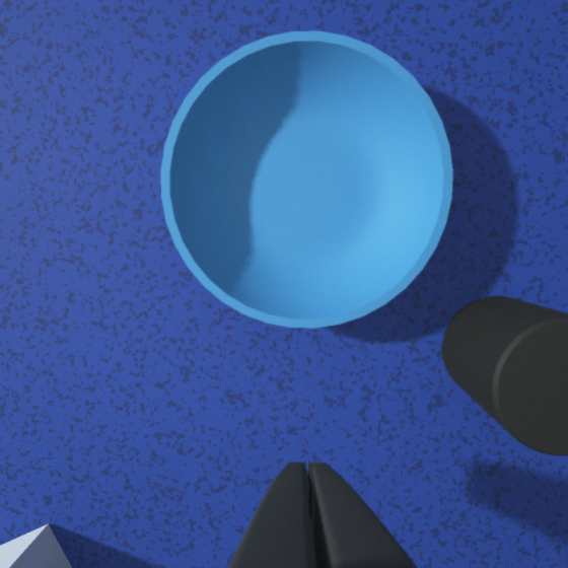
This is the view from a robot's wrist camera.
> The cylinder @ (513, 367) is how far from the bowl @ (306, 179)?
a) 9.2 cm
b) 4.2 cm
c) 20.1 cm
a
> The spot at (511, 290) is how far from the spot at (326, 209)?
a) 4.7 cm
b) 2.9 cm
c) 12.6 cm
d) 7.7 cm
d
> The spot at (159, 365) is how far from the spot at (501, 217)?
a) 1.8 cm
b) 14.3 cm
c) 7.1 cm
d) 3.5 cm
b
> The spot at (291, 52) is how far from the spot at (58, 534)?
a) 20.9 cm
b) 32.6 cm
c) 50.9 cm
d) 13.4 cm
a
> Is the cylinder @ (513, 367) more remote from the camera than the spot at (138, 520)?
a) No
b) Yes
a
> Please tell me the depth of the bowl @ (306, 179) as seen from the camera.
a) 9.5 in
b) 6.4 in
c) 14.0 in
b
